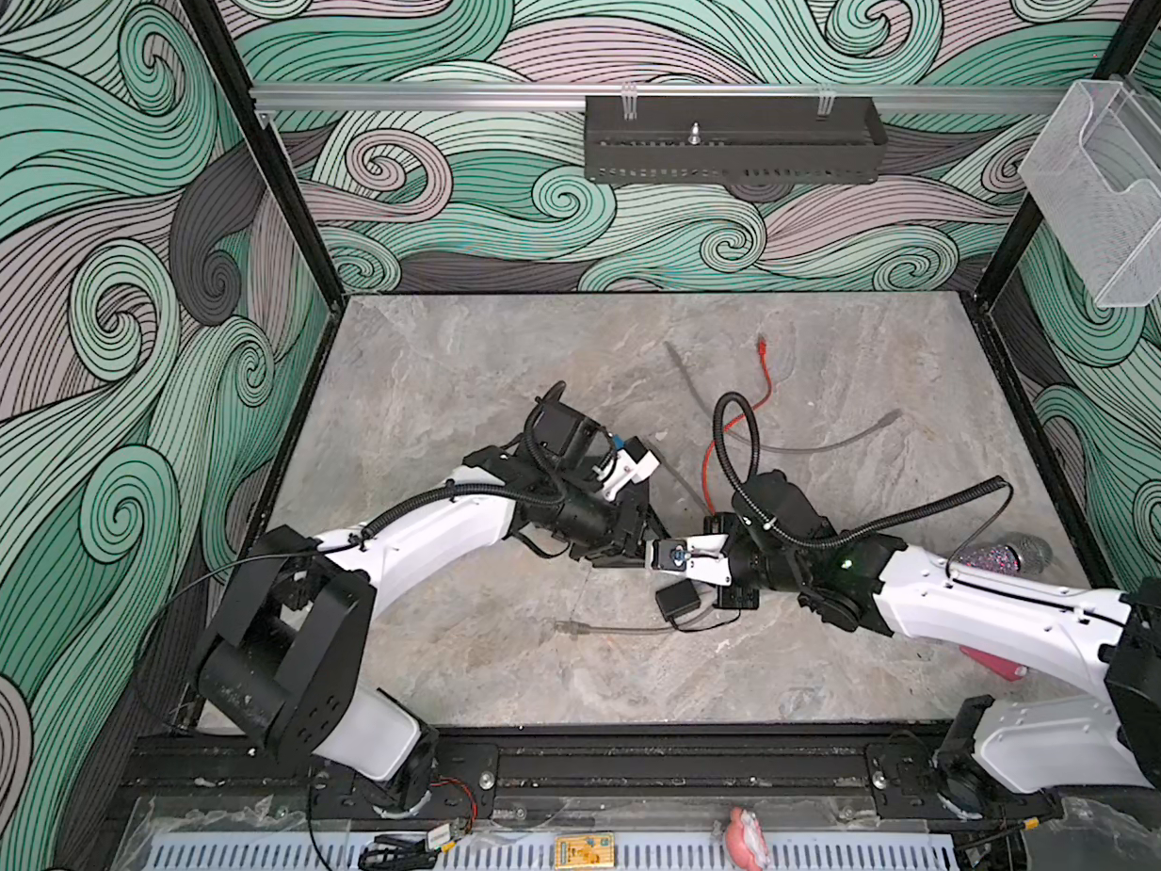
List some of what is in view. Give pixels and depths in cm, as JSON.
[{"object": "pink toy on duct", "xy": [748, 842], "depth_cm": 66.8}, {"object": "white slotted cable duct", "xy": [171, 855], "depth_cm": 70.7}]
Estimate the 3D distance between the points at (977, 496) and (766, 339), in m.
0.648
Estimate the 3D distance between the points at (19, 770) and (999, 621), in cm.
86.1
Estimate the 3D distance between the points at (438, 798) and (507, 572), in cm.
25.9
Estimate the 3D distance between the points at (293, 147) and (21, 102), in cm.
43.7
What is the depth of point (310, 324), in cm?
120.4
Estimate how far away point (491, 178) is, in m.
1.120
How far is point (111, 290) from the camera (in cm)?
74.9
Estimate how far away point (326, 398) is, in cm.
109.8
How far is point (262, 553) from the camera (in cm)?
46.1
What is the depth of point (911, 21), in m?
0.920
